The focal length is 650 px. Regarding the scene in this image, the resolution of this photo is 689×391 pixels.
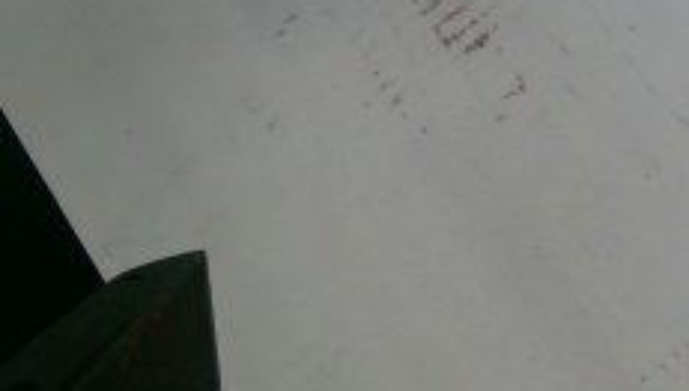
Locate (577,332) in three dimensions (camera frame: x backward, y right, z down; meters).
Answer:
(-0.317, 0.119, 0.070)

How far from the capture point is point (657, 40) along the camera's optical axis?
1.107 ft

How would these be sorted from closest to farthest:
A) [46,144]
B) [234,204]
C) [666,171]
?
[666,171]
[234,204]
[46,144]

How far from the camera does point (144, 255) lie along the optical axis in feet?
1.203

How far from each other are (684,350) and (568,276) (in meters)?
0.070

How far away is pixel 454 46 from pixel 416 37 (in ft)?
0.072

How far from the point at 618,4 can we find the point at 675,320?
0.174 meters

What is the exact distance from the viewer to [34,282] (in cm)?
50.4

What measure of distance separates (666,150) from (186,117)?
0.261 m

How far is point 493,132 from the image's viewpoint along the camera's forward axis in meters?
0.344

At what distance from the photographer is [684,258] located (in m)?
0.314

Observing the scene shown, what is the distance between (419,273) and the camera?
0.338 metres

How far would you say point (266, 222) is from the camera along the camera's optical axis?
14.07 inches

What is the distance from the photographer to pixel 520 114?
0.343 meters

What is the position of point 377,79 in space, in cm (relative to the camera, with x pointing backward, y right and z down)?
(-36.1, 1.9, -6.3)

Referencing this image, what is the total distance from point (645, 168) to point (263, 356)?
22.4 centimetres

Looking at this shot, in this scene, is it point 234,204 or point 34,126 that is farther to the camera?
point 34,126

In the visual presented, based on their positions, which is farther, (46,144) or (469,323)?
(46,144)

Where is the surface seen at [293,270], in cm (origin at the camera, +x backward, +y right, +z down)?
(-35.0, -2.6, 4.0)

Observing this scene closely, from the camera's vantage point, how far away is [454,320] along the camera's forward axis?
1.082 feet

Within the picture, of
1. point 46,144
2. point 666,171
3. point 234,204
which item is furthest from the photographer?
point 46,144

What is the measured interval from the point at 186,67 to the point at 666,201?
0.272 meters
